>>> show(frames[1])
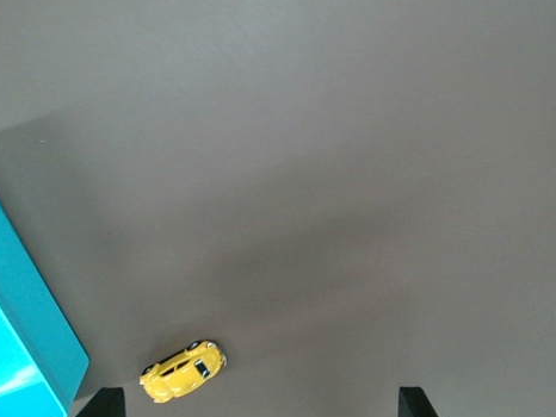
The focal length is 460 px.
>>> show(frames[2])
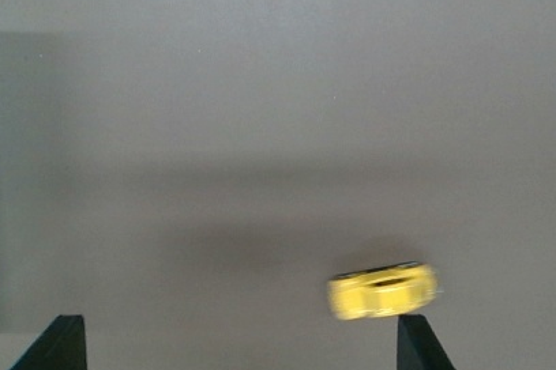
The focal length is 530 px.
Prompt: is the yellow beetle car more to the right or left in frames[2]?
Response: Right

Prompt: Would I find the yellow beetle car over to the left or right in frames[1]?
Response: Left

